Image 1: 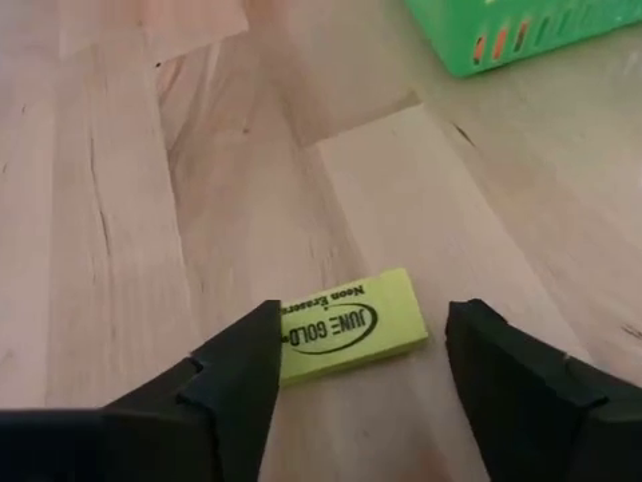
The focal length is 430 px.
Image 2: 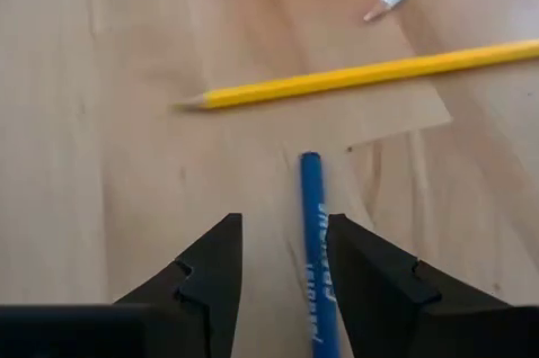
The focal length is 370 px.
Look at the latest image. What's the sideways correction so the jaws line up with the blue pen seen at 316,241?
0.9 cm right.

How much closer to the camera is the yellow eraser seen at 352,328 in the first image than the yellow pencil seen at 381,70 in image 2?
3.6 cm.

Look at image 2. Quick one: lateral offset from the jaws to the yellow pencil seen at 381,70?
4.0 cm right.

